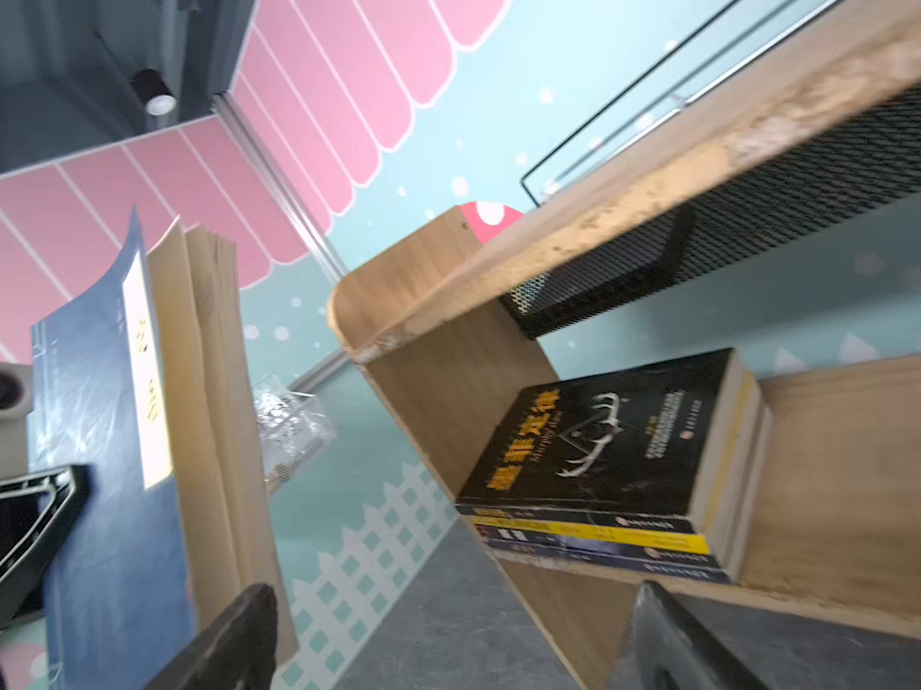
If I want the fingers aimed exactly at the yellow label near x=142, y=345, how do I shift them without going forward?
[A] right: 136 mm; up: 10 mm [B] left: 136 mm; up: 10 mm
B
Tell me whether the blue book near x=121, y=609 sits left of the fingers.
[A] No [B] Yes
B
Going 70 mm along the direction the fingers point: short of the yellow label near x=142, y=345 still?
[A] Yes [B] No
A
